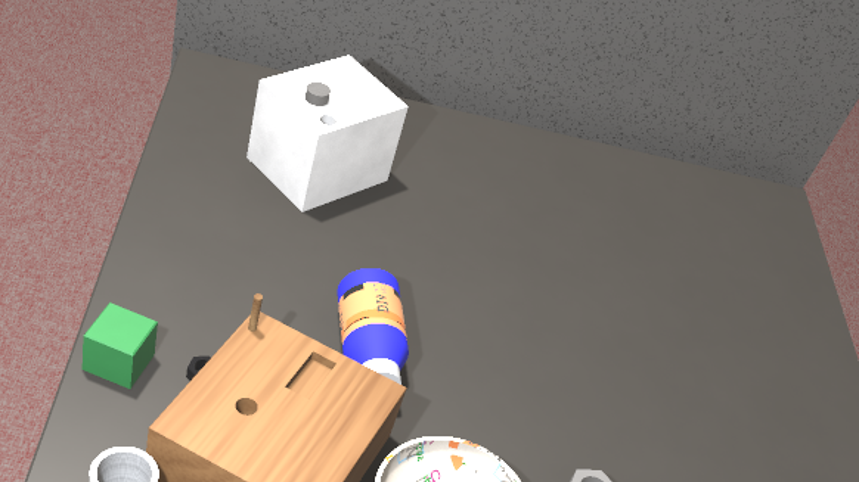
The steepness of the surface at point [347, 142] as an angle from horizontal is 90 deg.
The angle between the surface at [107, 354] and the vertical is 1 deg.
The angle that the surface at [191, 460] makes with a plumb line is 1 deg.
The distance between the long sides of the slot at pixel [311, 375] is 0.02 m.
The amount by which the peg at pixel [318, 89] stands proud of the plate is 0.01 m.
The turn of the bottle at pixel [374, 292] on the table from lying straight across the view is 83 deg.
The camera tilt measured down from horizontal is 39 deg.
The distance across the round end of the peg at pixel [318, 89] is 0.02 m.
